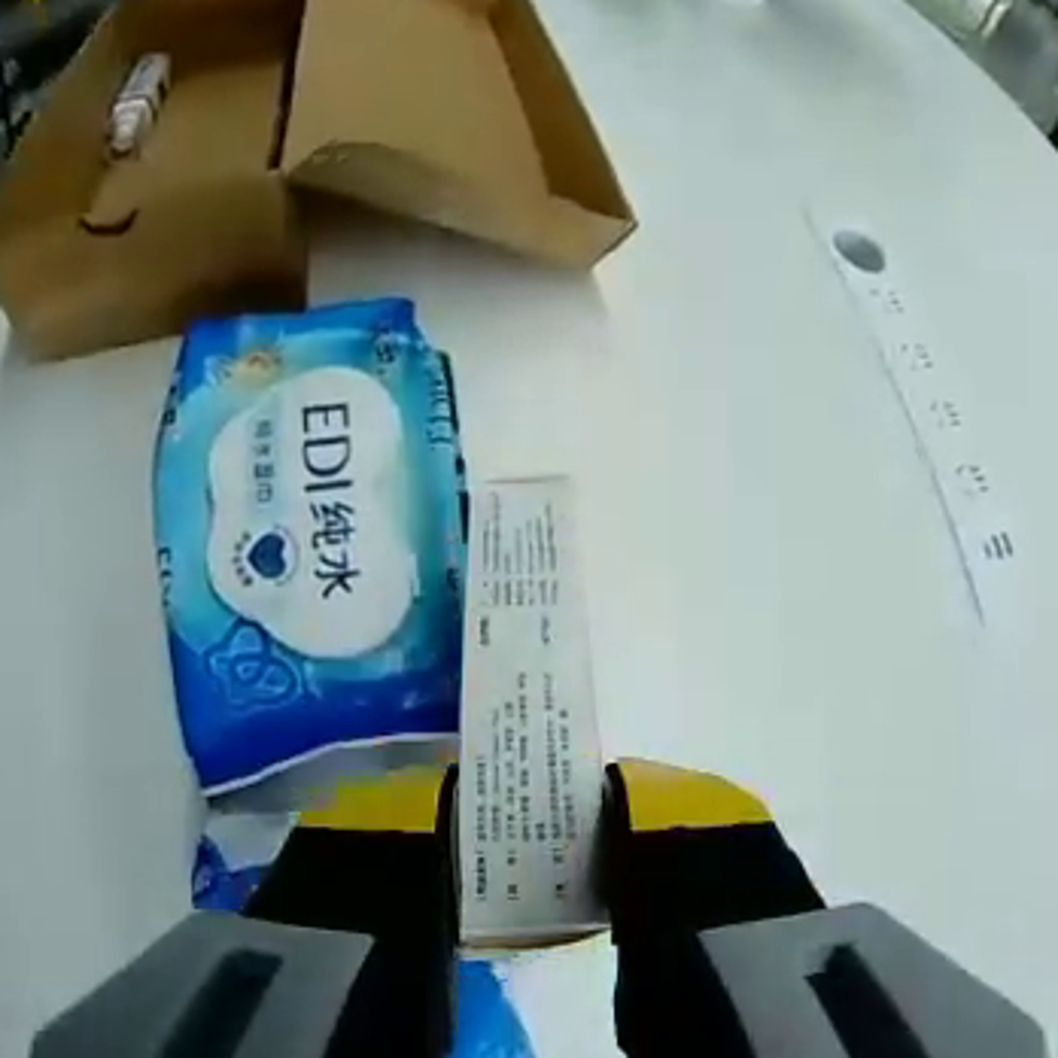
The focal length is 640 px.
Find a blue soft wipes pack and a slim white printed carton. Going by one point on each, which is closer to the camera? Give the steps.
Blue soft wipes pack: at (308, 542), depth ~ 21.2 cm
Slim white printed carton: at (527, 725), depth ~ 11.9 cm
Comparison: 11.9 < 21.2
Closer to the camera: slim white printed carton
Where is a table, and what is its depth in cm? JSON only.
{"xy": [715, 314], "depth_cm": 32.7}
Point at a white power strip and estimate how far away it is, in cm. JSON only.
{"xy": [913, 390], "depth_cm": 32.7}
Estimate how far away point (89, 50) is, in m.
0.266
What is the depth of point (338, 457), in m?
0.226
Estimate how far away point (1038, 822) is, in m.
0.227
